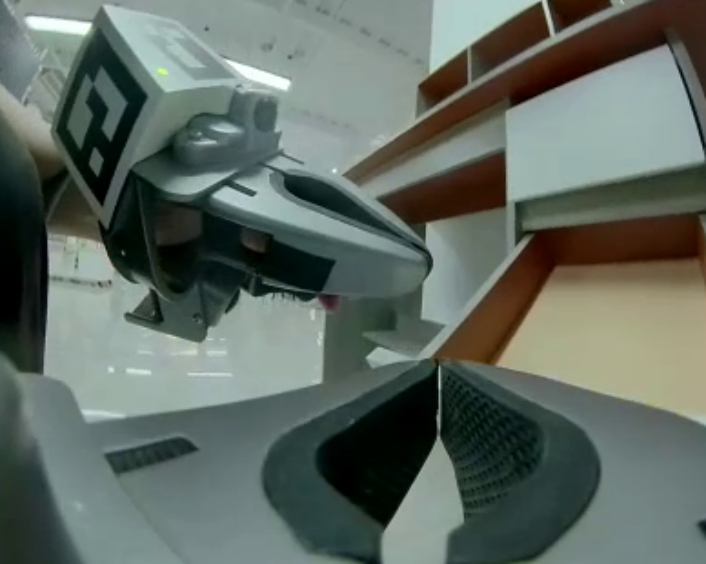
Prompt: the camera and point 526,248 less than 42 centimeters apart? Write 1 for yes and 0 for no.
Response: 1

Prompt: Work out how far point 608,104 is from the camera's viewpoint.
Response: 14.0 centimeters

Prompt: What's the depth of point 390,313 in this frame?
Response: 92.2 centimeters

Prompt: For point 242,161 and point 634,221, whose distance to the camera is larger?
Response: point 634,221

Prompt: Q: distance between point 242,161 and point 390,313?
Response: 82.8 centimeters

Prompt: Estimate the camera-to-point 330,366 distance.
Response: 86.6 centimeters

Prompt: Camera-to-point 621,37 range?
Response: 10.8 centimeters

